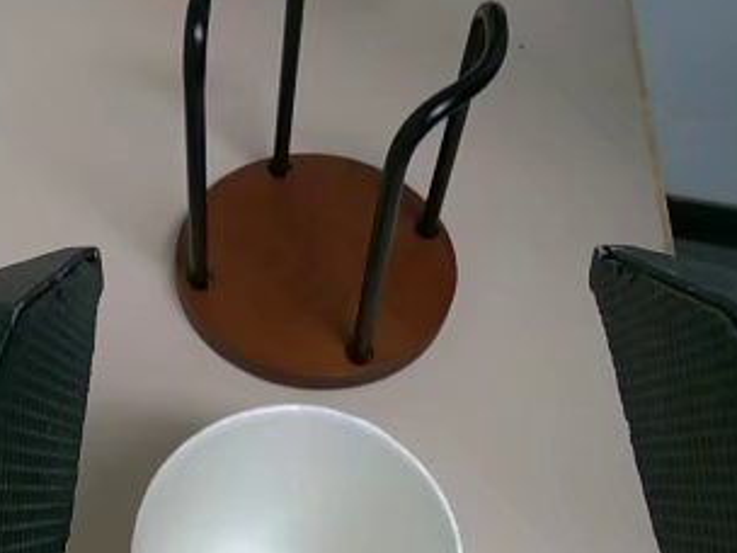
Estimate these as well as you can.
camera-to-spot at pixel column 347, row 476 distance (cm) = 24.6
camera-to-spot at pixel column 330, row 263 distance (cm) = 35.1
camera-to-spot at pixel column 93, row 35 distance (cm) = 41.8
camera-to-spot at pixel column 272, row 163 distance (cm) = 36.7
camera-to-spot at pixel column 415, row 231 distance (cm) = 36.2
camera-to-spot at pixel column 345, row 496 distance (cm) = 25.1
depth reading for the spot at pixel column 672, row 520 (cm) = 9.1
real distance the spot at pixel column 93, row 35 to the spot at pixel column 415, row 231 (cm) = 17.8
